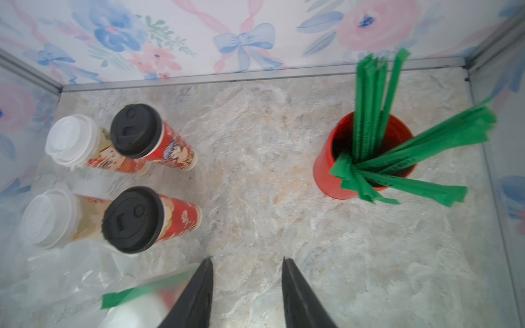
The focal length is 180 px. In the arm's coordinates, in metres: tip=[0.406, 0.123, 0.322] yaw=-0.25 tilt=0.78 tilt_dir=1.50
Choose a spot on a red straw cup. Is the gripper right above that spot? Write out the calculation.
Red straw cup: pixel (398, 133)
Where the gripper would land: (278, 235)
Offset right in the image ≈ 0.176 m
Offset up in the image ≈ 0.134 m
Image right, in the arm's axes = (cos(yaw), sin(yaw)) = (cos(-0.25), sin(-0.25)) = (0.969, -0.247)
Image up, in the arm's axes = (-sin(yaw), cos(yaw)) = (0.247, 0.969)
Move = offset right × image right + offset up × image up = 0.176 × (0.969, -0.247) + 0.134 × (0.247, 0.969) = (0.204, 0.086) m
New position = tip + move = (0.406, 0.123) + (0.204, 0.086) = (0.610, 0.209) m
Length of the move = √(0.204² + 0.086²) = 0.221 m
Lined up (within 0.02 m)? 0.221 ≥ 0.02, so no
